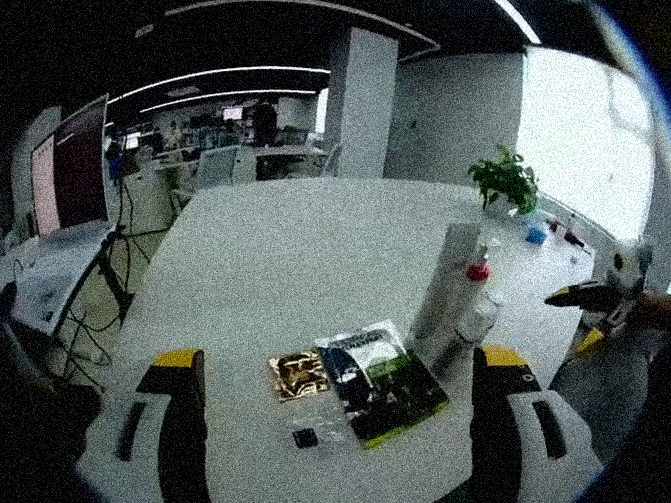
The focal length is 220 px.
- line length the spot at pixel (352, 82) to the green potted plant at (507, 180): 2582 millimeters.
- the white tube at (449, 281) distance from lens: 208 millimeters.
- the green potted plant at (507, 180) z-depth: 738 millimeters.
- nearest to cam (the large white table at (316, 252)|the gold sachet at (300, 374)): The gold sachet.
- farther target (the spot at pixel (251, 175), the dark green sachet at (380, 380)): The spot at pixel (251, 175).
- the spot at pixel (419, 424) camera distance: 178 millimeters.
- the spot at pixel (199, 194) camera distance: 807 millimeters.
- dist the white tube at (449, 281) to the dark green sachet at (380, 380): 141 millimeters.
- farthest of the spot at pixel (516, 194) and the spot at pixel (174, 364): The spot at pixel (516, 194).
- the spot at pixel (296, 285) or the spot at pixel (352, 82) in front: The spot at pixel (296, 285).
